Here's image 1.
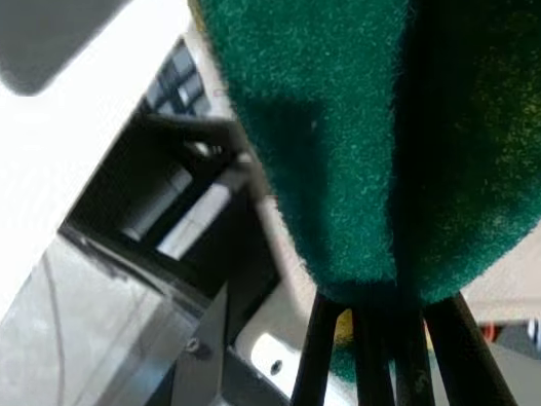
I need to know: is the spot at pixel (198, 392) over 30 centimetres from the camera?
Yes
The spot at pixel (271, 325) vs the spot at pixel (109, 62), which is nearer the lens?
The spot at pixel (109, 62)
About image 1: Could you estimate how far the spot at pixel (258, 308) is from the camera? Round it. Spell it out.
Forty-one centimetres
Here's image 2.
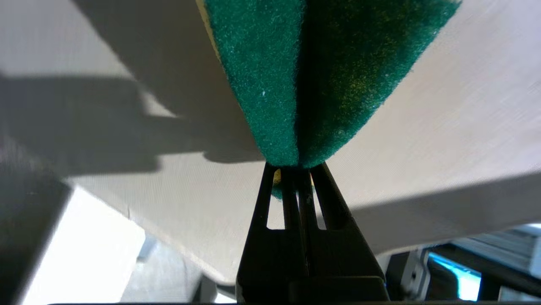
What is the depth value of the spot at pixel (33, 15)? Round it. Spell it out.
Sixteen centimetres
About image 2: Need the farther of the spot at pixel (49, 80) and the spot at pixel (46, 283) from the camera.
The spot at pixel (46, 283)
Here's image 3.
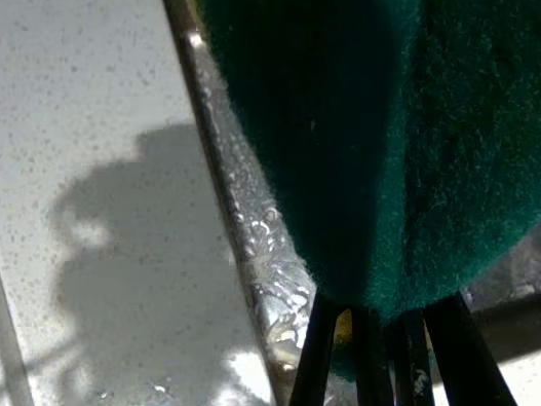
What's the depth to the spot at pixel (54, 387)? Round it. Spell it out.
Thirty-seven centimetres
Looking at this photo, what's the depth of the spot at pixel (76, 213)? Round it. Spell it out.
Thirty-nine centimetres
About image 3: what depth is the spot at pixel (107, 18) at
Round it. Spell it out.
Forty-two centimetres
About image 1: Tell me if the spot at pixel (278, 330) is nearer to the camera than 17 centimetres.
No
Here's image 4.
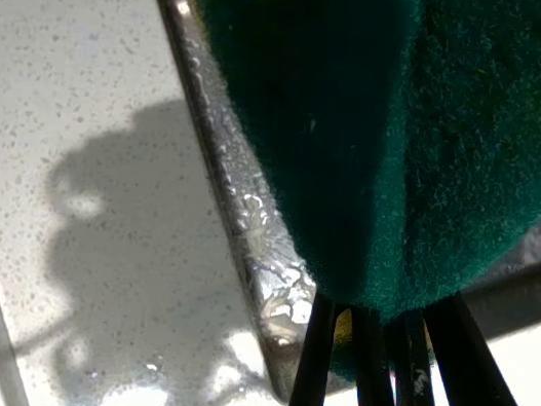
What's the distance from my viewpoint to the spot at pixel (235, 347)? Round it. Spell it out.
Thirty-eight centimetres
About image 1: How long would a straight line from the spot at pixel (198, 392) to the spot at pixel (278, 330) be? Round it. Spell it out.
Six centimetres
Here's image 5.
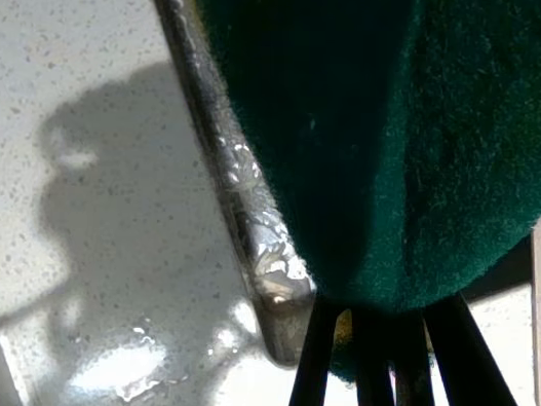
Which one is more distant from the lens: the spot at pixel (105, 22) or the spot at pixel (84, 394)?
The spot at pixel (84, 394)
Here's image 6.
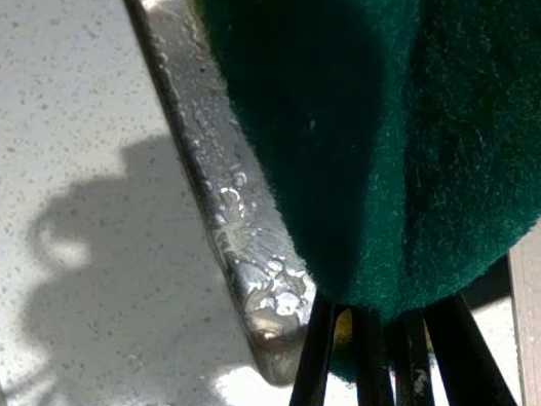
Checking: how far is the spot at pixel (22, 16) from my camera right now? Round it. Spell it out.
Forty-four centimetres
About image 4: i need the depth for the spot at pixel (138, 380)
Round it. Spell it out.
Thirty-seven centimetres
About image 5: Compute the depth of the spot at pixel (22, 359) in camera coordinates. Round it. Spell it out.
Forty-one centimetres
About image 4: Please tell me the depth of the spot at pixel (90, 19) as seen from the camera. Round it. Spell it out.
Forty centimetres
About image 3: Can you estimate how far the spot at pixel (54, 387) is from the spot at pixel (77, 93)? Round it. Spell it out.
Seventeen centimetres
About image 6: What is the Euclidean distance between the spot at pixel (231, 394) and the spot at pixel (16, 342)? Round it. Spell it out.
Fourteen centimetres
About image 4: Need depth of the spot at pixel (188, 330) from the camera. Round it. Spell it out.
Thirty-eight centimetres
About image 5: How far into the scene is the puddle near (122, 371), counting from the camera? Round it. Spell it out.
Forty-two centimetres
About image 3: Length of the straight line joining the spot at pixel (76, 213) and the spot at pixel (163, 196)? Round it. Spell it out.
Five centimetres
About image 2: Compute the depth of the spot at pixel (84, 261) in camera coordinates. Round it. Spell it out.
Twenty-eight centimetres
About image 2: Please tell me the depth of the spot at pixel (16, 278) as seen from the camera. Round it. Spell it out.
Twenty-five centimetres
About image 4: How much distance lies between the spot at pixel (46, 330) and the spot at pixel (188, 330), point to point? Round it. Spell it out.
Eight centimetres
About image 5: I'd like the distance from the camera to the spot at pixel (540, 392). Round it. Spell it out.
Forty centimetres
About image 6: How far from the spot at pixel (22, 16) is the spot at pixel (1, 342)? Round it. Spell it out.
Twenty centimetres
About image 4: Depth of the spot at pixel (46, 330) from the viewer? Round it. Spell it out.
Thirty-seven centimetres
